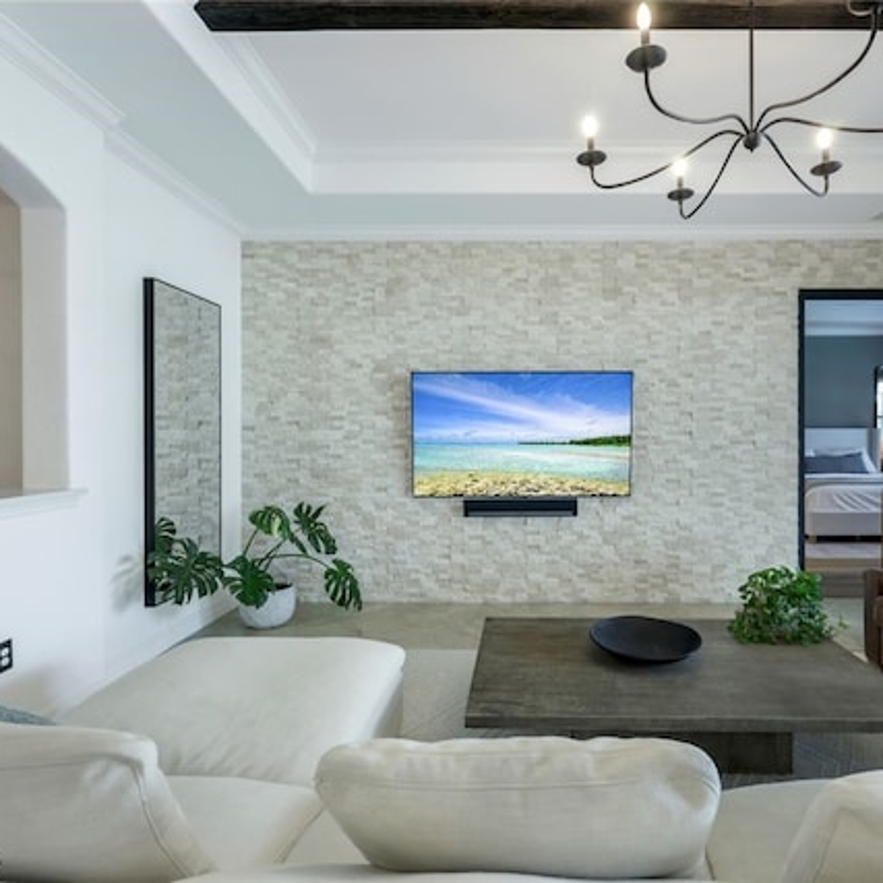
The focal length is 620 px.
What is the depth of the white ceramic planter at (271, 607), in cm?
383.1
